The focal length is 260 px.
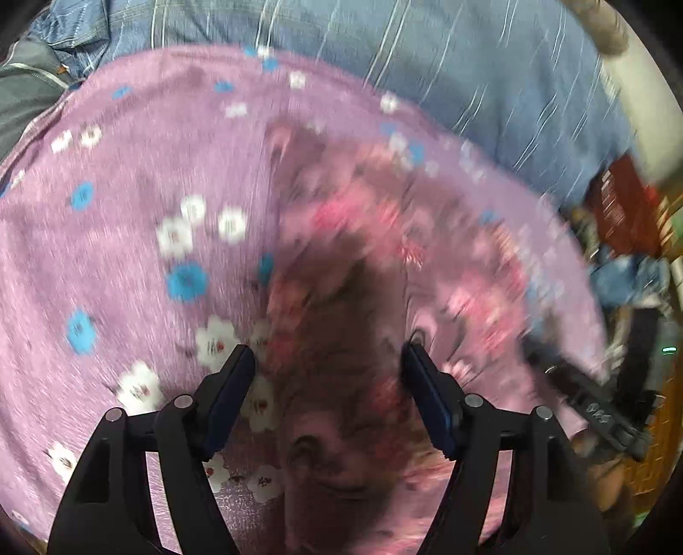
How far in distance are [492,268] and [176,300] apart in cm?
18.7

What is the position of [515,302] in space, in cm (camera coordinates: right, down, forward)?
(12.6, 1.4, 14.9)

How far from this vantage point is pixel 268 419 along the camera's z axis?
111mm

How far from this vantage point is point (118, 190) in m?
0.12

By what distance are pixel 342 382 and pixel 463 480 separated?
5.5 cm

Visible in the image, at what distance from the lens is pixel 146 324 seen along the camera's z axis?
0.10 m

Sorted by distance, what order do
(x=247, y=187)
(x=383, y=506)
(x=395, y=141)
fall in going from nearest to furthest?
(x=383, y=506) → (x=247, y=187) → (x=395, y=141)

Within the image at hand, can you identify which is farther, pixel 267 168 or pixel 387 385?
pixel 267 168

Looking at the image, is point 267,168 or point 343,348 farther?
point 267,168

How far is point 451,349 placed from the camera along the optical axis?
114 millimetres

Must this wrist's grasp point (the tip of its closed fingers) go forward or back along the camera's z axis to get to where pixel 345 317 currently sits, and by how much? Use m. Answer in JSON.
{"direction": "back", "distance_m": 0.036}

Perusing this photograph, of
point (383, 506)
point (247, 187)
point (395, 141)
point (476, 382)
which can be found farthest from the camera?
point (395, 141)

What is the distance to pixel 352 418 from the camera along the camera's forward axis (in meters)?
0.09

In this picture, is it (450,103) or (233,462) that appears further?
(450,103)

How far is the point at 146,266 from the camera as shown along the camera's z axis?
0.11 meters

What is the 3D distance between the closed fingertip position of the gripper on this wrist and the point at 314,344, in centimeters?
4.1

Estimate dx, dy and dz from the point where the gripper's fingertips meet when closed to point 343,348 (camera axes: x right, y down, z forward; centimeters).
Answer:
(0.5, -1.1, -3.8)

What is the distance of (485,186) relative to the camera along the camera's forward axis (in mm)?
292

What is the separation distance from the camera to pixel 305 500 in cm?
7.4

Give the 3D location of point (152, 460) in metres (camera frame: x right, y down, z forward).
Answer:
(-0.084, 0.083, 0.080)

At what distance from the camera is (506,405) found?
0.390 feet

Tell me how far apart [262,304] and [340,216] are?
60 millimetres

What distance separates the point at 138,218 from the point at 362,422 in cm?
15.2

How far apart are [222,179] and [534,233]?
406 mm

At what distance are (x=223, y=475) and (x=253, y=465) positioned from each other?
16mm

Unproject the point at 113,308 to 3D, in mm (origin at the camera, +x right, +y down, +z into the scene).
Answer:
(-109, 13, 98)

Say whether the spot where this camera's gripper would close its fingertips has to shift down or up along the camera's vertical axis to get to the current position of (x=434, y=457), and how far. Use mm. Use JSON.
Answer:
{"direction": "down", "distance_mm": 43}
